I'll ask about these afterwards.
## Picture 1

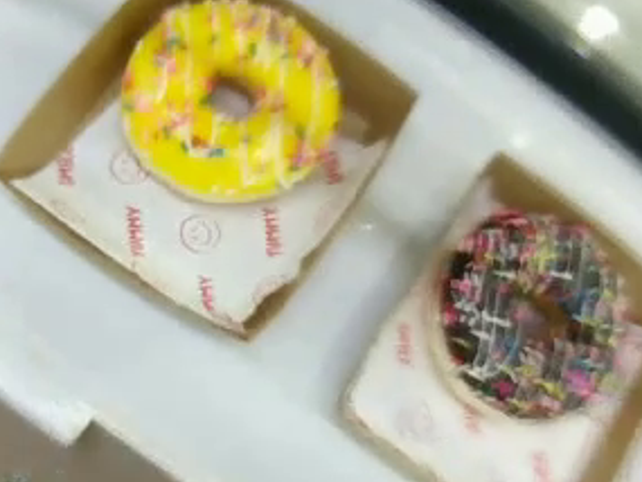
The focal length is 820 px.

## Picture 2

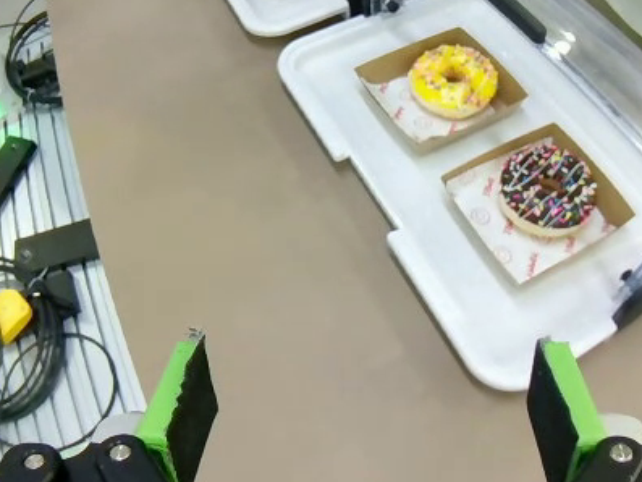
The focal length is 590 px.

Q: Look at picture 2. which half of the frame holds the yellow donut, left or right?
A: right
